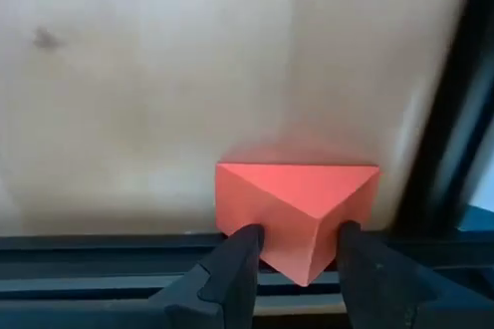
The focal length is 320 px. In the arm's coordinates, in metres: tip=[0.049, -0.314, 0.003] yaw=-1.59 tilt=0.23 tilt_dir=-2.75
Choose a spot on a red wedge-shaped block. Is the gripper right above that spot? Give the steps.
Red wedge-shaped block: pixel (296, 215)
Going straight down, the gripper lands at: (292, 238)
Offset right in the image ≈ 0.000 m
Offset up in the image ≈ 0.014 m
Image right, in the arm's axes = (cos(yaw), sin(yaw)) = (cos(-1.59), sin(-1.59)) = (-0.019, -1.000)
Image up, in the arm's axes = (-sin(yaw), cos(yaw)) = (1.000, -0.019)
Move = offset right · image right + offset up · image up = 0.000 · (-0.019, -1.000) + 0.014 · (1.000, -0.019) = (0.014, 0.000) m
Goal = tip + move = (0.049, -0.314) + (0.014, 0.000) = (0.063, -0.314) m
Distance to move = √(0.014² + 0.000²) = 0.014 m
Lined up (within 0.02 m)? 0.014 < 0.02, so yes
